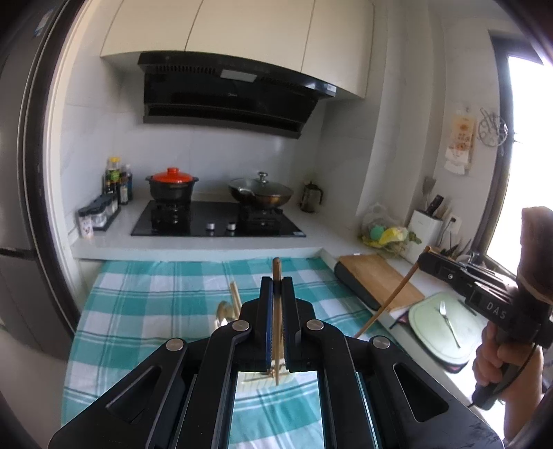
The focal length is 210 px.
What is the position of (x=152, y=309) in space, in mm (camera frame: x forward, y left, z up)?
(477, 327, -217)

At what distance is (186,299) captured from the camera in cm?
54.8

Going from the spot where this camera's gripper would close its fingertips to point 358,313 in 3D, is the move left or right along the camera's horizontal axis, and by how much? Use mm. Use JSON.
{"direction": "right", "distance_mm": 272}

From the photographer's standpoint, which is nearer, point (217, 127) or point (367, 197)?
point (367, 197)

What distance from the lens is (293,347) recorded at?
0.07 m

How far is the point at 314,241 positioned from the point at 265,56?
835 millimetres

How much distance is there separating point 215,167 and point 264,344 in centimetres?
121.0

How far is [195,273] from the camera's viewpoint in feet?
2.17

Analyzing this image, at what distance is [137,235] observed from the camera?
2.267ft

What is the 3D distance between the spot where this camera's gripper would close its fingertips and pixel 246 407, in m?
0.36

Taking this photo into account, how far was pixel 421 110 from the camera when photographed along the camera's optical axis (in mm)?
745

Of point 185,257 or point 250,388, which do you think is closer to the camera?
point 250,388

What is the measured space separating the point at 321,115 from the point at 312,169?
37.3 cm

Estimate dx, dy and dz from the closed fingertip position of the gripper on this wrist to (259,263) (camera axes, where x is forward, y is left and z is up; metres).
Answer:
(0.658, 0.055, -0.093)

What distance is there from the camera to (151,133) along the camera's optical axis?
37.12 inches

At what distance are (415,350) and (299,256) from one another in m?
0.58

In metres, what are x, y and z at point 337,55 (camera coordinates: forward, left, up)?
(0.737, -0.298, 0.827)

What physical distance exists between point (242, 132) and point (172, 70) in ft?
1.83

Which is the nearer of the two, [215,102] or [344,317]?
[344,317]

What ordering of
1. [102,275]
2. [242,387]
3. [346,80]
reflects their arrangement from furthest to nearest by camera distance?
1. [346,80]
2. [102,275]
3. [242,387]

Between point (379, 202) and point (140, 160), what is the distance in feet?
4.34

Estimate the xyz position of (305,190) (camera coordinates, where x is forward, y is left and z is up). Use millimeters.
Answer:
(1308, -193, 236)

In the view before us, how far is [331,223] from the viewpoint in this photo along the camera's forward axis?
1.19 metres

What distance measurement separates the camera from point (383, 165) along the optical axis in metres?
0.95

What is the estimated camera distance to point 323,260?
0.88m

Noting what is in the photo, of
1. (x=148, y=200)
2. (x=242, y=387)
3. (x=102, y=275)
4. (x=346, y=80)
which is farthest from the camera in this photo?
(x=148, y=200)

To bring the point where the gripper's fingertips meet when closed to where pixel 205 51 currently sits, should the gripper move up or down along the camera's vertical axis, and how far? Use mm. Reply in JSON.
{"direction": "up", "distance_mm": 716}
